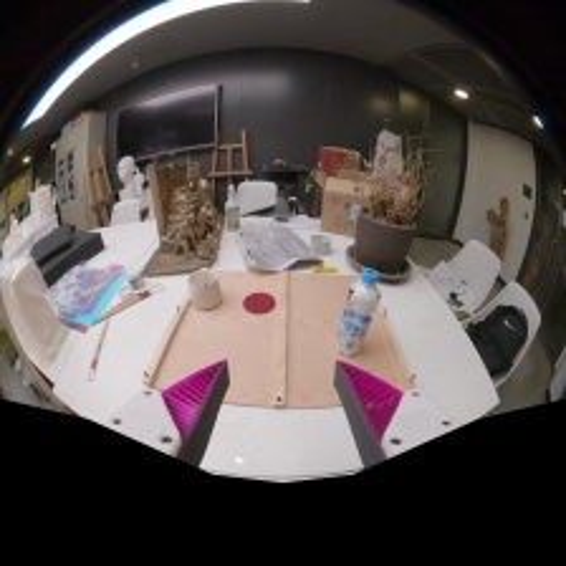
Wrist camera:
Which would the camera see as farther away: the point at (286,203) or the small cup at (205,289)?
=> point at (286,203)
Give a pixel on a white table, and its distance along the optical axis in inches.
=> (443,342), 19.0 in
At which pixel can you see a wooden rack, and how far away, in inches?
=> (218,175), 90.0 in
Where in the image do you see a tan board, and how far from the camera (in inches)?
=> (279,337), 19.5 in
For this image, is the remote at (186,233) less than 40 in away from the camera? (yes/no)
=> no remote in view
